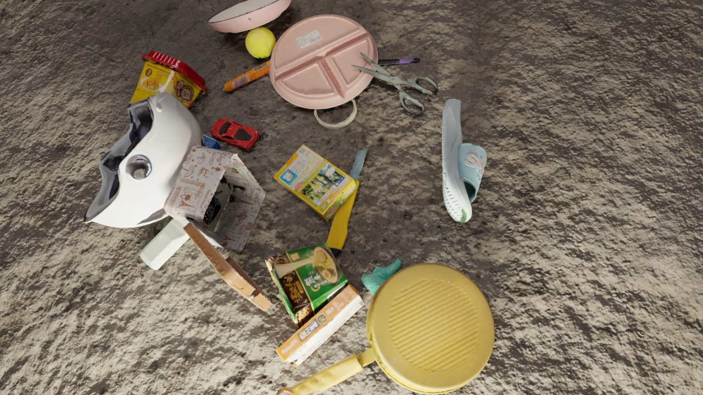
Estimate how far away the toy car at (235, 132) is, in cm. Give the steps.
Edges: (213, 124), (256, 142)
True size parallel to the image plane ≈ 9.3 cm
Apparent size = √((256 - 213)² + (142 - 124)²) = 47 px
Focal length ≈ 500 px
Distance = focal length × true size / apparent size = 500 × 9.3 / 47 = 98.9 cm
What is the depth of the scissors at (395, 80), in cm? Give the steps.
Edges: (352, 65), (424, 110)
True size parallel to the image plane ≈ 16.7 cm
Apparent size = √((424 - 352)² + (110 - 65)²) = 85 px
Distance = focal length × true size / apparent size = 500 × 16.7 / 85 = 98.2 cm
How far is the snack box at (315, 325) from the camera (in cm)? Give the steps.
Edges: (283, 360), (358, 293)
True size parallel to the image plane ≈ 16.1 cm
Apparent size = √((358 - 283)² + (360 - 293)²) = 101 px
Distance = focal length × true size / apparent size = 500 × 16.1 / 101 = 79.7 cm
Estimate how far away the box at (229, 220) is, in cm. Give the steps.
Edges: (172, 188), (271, 306)
True size parallel to the image plane ≈ 25.9 cm
Apparent size = √((271 - 172)² + (306 - 188)²) = 154 px
Distance = focal length × true size / apparent size = 500 × 25.9 / 154 = 84.1 cm
